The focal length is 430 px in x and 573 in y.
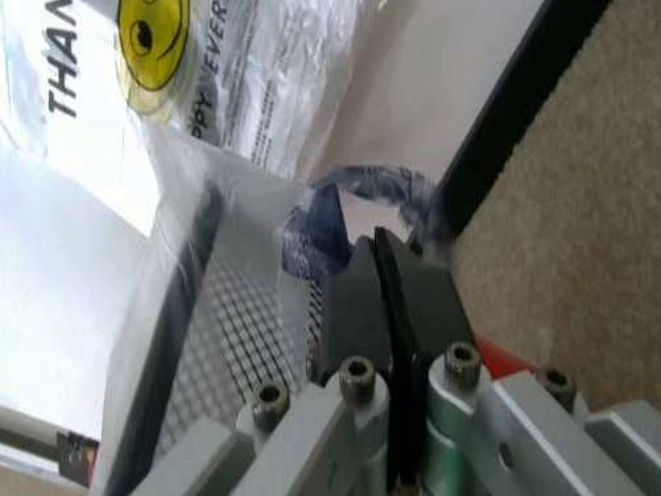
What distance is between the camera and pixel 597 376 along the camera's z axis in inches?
11.44

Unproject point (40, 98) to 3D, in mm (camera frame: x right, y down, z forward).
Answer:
(-294, -114, 431)

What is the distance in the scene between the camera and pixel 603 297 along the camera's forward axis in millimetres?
303

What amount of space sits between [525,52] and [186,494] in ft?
1.399

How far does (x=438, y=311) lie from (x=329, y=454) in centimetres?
4.7

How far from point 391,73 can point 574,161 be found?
17.9 centimetres

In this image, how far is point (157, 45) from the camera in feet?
1.278

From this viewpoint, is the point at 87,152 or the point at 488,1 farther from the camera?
the point at 87,152

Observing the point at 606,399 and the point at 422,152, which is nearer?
the point at 606,399

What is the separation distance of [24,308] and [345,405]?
0.803 metres

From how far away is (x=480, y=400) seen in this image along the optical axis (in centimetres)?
8.5

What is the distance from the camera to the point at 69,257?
2.038ft

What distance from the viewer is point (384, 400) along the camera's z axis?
0.293 ft

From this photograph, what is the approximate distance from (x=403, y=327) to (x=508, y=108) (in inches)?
14.96

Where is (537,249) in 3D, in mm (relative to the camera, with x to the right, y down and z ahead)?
(187, 1, 383)

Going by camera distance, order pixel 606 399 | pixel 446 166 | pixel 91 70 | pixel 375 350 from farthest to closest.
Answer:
pixel 446 166 → pixel 91 70 → pixel 606 399 → pixel 375 350

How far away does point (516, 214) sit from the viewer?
1.397 feet

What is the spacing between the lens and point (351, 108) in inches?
17.77

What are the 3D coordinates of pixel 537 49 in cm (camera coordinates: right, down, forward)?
(19.4, -13.9, 39.7)

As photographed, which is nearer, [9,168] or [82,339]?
[9,168]

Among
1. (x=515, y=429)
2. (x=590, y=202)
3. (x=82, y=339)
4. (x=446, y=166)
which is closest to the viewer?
(x=515, y=429)

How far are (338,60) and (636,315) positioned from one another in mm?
261

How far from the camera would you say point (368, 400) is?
0.294ft
